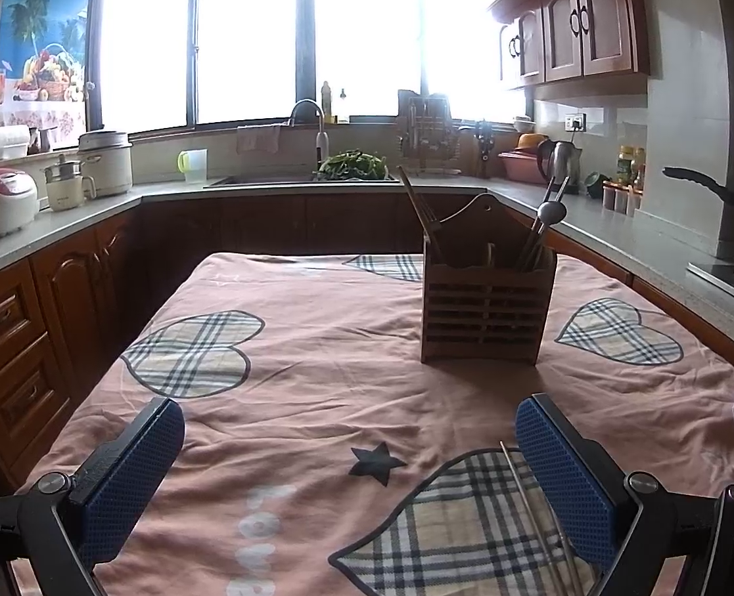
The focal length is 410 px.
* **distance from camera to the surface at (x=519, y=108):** 6.8 ft
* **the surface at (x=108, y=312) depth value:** 4.1 ft
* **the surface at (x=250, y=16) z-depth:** 6.0 ft
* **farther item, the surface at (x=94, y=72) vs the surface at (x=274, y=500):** the surface at (x=94, y=72)
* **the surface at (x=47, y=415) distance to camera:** 2.9 ft
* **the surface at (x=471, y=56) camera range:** 6.6 ft
